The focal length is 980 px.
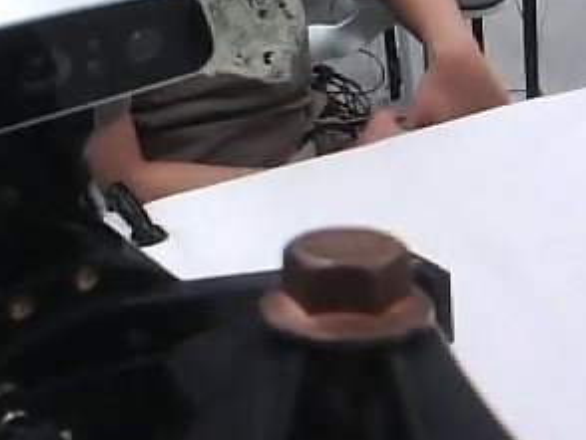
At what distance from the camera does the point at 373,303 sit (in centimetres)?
11.2

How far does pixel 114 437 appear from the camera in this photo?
0.620ft

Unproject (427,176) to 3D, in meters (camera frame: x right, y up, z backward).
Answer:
(0.095, 0.031, -0.683)

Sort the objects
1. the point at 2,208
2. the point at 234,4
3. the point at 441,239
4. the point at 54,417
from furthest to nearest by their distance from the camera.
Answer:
the point at 234,4 > the point at 441,239 > the point at 2,208 > the point at 54,417

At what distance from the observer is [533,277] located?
566 millimetres

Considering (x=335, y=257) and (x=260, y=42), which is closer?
(x=335, y=257)

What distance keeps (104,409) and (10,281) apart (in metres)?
0.032

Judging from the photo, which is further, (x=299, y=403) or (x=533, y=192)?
(x=533, y=192)

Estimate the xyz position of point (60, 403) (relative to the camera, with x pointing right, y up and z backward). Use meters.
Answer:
(-0.041, -0.032, -0.181)

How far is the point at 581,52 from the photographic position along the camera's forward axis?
241.4cm

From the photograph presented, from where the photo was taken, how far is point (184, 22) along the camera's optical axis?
19.4 centimetres

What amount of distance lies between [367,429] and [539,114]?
0.665 meters

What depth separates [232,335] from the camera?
18.6 cm

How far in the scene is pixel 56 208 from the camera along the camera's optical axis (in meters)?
0.219

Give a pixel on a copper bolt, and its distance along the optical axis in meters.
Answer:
[347, 281], 0.112 meters

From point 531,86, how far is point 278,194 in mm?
1627

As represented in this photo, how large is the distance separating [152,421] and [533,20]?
6.745ft

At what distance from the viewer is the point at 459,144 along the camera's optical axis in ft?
2.354
